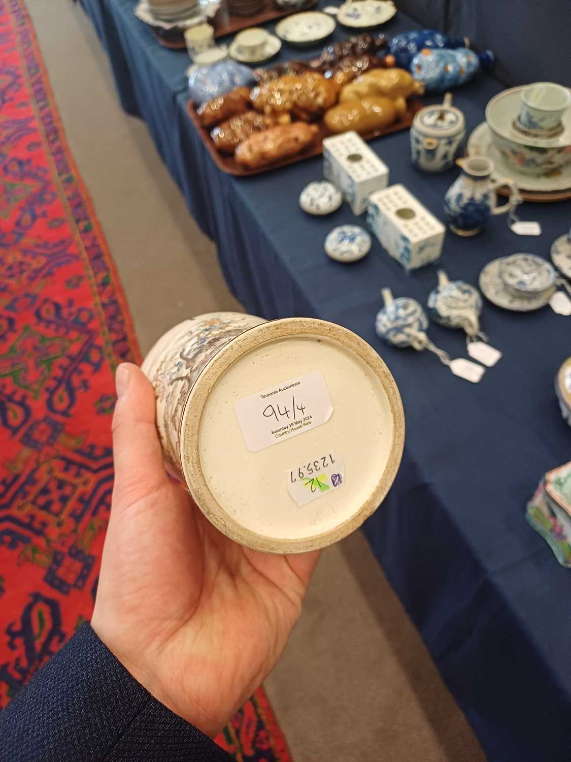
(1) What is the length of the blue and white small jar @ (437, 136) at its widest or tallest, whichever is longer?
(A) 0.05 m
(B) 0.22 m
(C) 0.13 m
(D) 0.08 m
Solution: C
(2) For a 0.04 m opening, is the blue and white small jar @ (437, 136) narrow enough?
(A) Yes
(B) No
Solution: B
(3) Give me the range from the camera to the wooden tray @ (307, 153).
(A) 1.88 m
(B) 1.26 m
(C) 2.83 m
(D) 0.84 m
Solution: B
